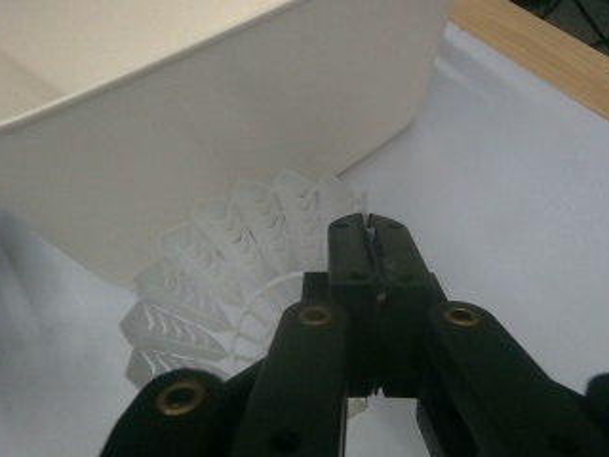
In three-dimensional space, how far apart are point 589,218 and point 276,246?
22.0 cm
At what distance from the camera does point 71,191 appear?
15.1 cm
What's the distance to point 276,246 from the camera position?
16.7 cm
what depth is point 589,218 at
26.2 cm
